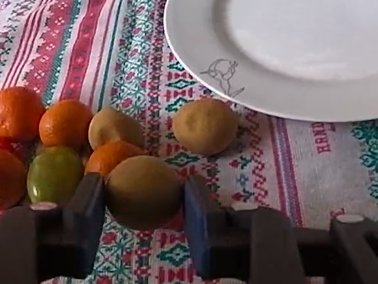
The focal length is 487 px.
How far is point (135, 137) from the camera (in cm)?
23.6
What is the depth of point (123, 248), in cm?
20.4
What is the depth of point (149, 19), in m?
0.329
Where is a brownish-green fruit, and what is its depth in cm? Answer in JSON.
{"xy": [145, 192], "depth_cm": 13.8}
